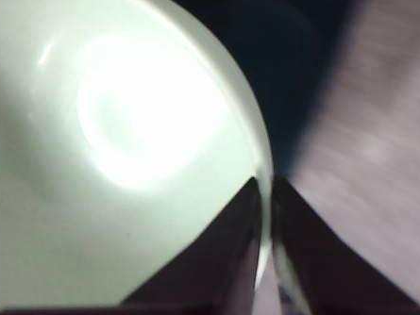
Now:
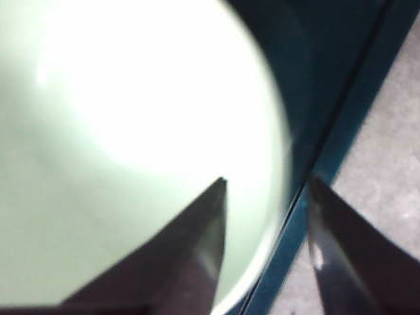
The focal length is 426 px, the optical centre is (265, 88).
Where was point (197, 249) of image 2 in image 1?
on the gripper
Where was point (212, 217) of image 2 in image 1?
on the gripper
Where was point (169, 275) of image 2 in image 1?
on the gripper
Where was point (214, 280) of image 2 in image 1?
on the gripper
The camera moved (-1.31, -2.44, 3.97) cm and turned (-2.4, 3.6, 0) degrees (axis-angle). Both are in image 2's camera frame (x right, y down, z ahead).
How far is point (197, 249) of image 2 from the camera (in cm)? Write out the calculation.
Same point in image 1: it moves with the camera, so can't triangulate
Estimated depth ≈ 8.7 cm
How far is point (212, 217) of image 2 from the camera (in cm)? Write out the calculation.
Same point in image 1: it moves with the camera, so can't triangulate
Estimated depth ≈ 9.9 cm
